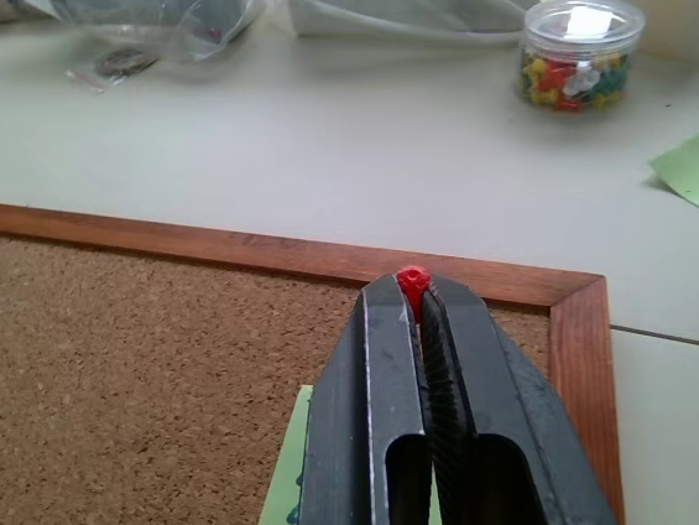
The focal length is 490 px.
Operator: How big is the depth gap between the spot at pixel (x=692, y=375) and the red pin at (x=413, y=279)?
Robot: 5.1 centimetres
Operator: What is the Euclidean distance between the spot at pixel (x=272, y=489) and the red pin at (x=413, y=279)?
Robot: 8.0 centimetres
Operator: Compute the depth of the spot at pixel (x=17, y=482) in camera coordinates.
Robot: 14.4 centimetres
